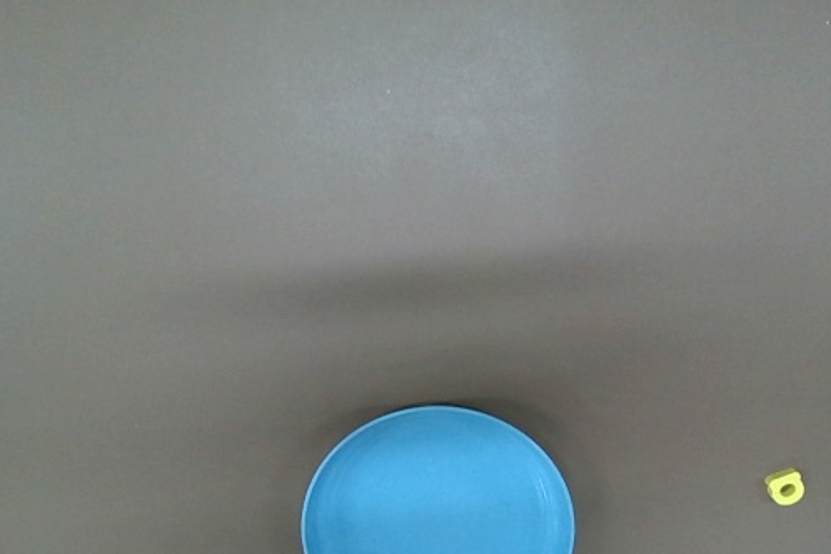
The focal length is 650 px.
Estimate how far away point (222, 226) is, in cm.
43.9
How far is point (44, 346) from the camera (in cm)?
46.0
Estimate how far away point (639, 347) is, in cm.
46.0
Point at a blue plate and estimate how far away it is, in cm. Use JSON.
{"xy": [441, 526], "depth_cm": 48.7}
